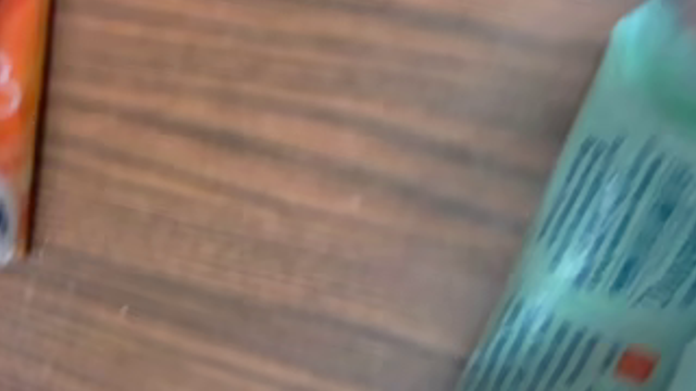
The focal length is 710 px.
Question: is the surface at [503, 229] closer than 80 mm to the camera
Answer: No

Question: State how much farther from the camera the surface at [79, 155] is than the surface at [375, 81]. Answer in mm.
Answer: Approximately 27 mm

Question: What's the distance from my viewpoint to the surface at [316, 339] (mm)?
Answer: Approximately 144 mm

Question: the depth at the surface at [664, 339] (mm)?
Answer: Approximately 111 mm

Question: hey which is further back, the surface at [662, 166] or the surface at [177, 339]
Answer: The surface at [177, 339]

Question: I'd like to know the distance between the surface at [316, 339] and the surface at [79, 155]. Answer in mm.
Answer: Approximately 68 mm

